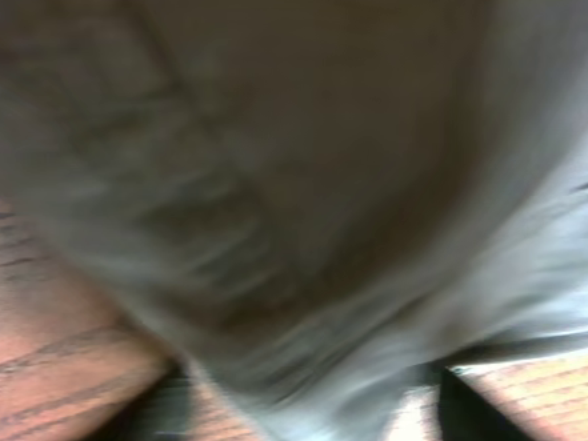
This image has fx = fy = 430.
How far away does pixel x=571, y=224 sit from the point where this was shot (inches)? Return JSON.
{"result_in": 2.7}
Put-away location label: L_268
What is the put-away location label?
The put-away location label is L_268.
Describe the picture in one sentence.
A blurry close-up shows dark grey-brown, creased fabric over a wood-grain surface, with dark gripper tips at the bottom edge.
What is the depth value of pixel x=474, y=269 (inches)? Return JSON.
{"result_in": 3.0}
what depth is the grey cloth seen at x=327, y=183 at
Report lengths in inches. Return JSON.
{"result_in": 2.6}
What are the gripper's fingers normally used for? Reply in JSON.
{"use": "gripping and holding objects"}
